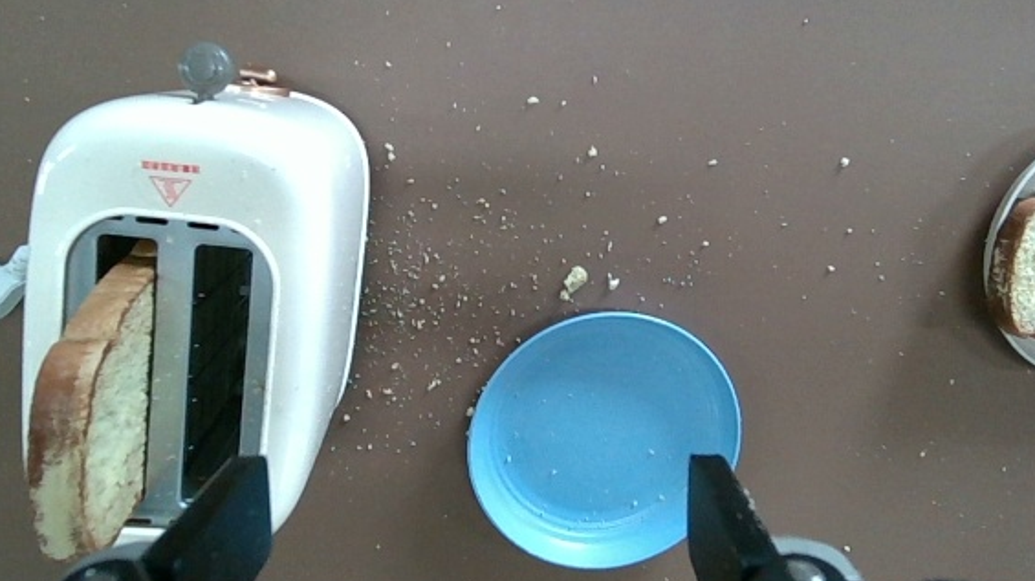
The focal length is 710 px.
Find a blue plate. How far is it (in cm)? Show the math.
Position in the image: (605, 431)
Endpoints: (523, 548), (679, 328)
Apparent size = √((679 − 523)² + (548 − 328)²) = 270 px
Real size ≈ 19.6 cm
Distance = focal length × real size / apparent size = 710 × 19.6 / 270 = 51.5 cm
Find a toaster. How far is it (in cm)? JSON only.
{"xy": [281, 195], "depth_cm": 31.1}
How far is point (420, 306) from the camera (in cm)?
49.5
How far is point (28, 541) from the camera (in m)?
0.491
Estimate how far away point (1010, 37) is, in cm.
50.9
